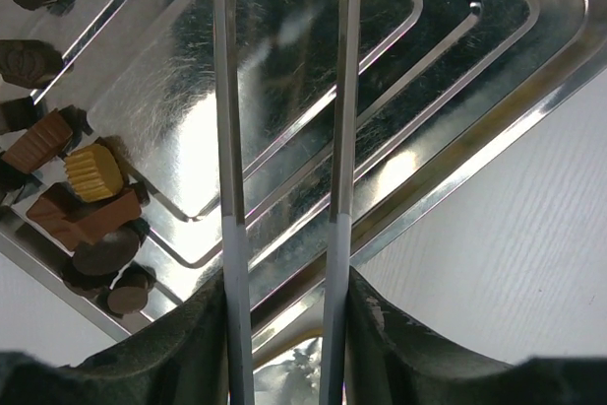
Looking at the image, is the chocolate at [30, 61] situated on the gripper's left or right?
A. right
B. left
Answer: B. left
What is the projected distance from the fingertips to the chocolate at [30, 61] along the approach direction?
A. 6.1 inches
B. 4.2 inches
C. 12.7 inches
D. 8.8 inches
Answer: B. 4.2 inches
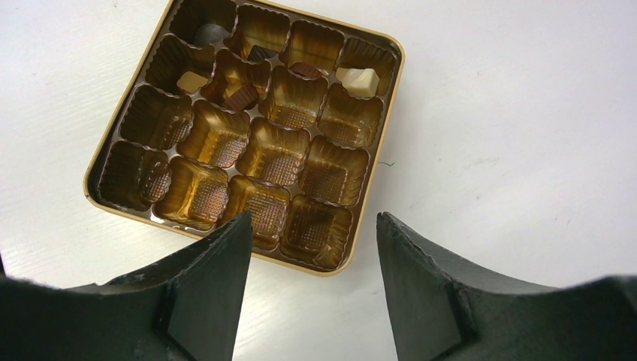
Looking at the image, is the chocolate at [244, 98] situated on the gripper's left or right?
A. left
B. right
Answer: A. left
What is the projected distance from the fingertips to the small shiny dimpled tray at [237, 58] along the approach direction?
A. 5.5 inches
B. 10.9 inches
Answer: A. 5.5 inches
